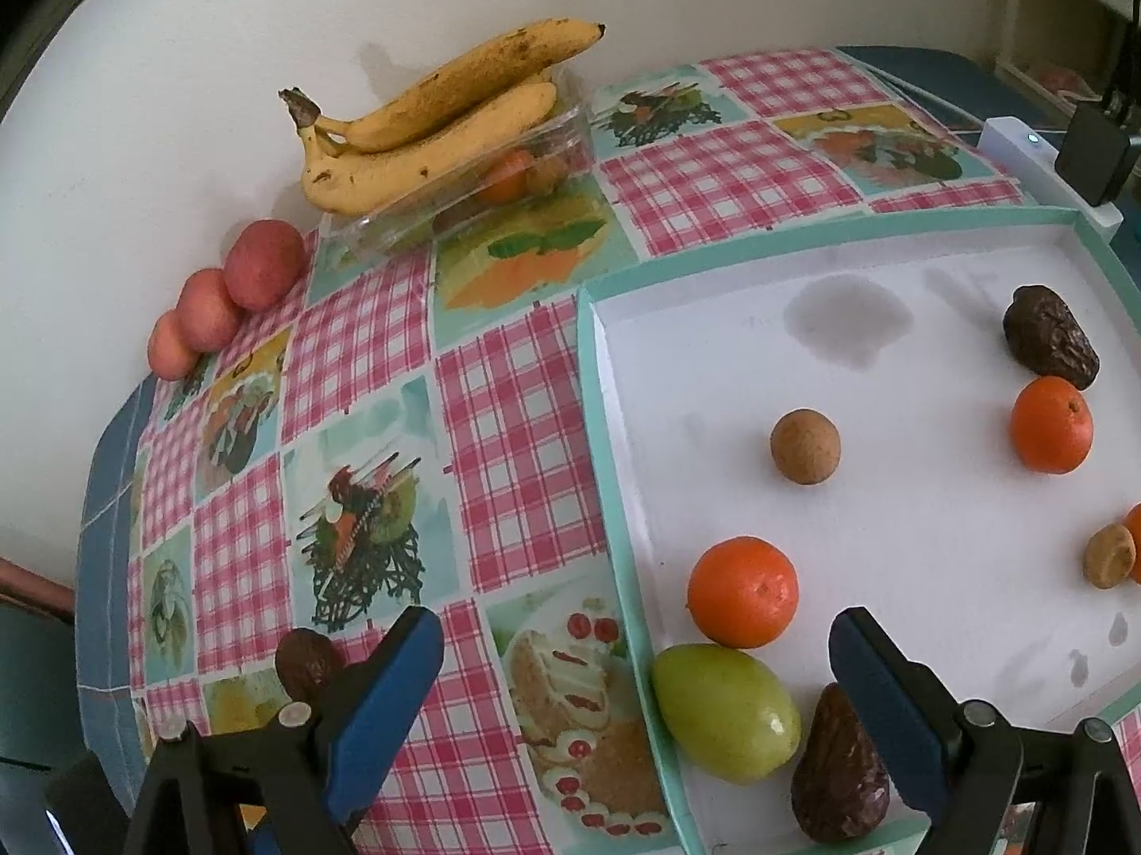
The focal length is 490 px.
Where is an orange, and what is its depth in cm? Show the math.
Position in the image: (743, 587)
Edge pixels: (713, 640), (772, 545)
Size in pixels = √((772 − 713)² + (640 − 545)²) = 112 px
Actual size ≈ 3.4 cm
Distance from the camera = focal length × actual size / size in pixels = 490 × 3.4 / 112 = 14.9 cm
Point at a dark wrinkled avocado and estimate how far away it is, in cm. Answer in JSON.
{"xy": [306, 659], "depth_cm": 16.9}
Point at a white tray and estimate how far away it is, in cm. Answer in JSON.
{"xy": [871, 322], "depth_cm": 18.8}
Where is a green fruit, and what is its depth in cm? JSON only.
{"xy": [730, 713], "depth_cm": 12.4}
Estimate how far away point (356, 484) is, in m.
0.223
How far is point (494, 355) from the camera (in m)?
0.223
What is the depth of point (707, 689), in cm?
12.8
